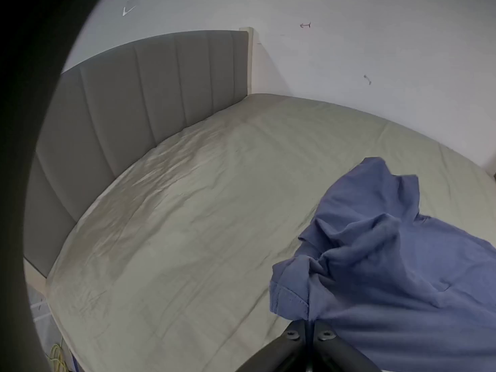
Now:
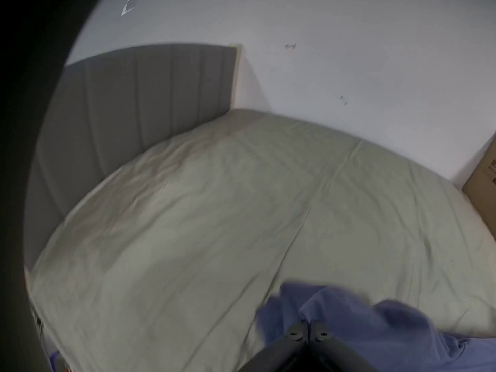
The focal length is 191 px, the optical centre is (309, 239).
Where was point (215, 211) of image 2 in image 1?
[227, 208]
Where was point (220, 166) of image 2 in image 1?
[234, 156]
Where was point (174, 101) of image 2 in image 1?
[185, 92]
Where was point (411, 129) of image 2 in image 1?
[440, 111]
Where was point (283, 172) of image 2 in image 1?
[303, 160]
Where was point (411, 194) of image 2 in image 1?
[443, 183]
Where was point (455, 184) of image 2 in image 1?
[487, 171]
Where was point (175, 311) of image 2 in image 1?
[185, 323]
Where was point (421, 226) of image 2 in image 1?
[455, 220]
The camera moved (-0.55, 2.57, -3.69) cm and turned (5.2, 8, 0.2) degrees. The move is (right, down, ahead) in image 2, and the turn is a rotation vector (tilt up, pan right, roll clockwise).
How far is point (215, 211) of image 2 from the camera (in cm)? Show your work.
Match in image 1: (227, 208)
Lens distortion: too large to triangulate
Depth ≈ 30.3 cm
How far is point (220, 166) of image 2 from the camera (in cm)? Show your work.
Match in image 1: (234, 156)
Lens distortion: too large to triangulate
Depth ≈ 40.2 cm
